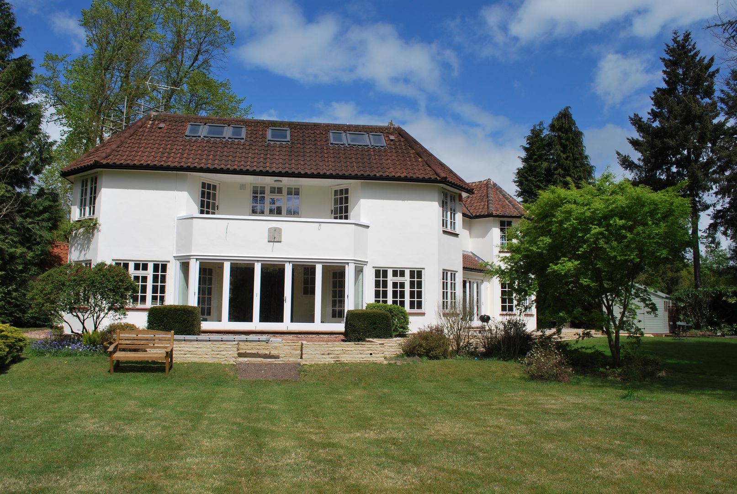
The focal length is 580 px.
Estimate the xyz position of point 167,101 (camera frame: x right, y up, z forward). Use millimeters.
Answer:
(-12891, 9310, 37094)

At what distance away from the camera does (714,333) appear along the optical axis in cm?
3102

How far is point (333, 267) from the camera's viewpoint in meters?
23.5

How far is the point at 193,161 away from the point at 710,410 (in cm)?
1866

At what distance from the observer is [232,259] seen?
21281 millimetres

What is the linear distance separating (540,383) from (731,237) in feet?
85.8

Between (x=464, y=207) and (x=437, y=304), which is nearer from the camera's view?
(x=437, y=304)

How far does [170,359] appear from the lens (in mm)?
14992

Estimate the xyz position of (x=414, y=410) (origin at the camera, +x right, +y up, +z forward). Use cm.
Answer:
(85, -304, 1077)

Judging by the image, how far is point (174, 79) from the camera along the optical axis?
38.4 metres

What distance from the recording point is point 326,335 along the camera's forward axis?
2153 cm

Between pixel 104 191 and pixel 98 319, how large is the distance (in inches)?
236

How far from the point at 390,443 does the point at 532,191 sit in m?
37.6

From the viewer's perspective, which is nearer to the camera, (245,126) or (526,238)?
(526,238)

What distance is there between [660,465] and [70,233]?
22710 millimetres

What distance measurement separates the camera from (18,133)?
26047 mm

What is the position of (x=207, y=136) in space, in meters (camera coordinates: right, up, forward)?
(-6.78, 4.67, 24.45)

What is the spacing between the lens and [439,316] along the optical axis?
73.4 feet

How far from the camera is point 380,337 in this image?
1923 cm

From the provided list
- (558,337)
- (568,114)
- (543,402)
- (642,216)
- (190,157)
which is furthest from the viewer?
(568,114)

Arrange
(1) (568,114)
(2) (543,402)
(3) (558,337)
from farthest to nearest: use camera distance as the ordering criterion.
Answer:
(1) (568,114) > (3) (558,337) > (2) (543,402)

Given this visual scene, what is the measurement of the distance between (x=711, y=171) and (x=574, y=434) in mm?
32390

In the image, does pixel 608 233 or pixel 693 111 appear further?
pixel 693 111
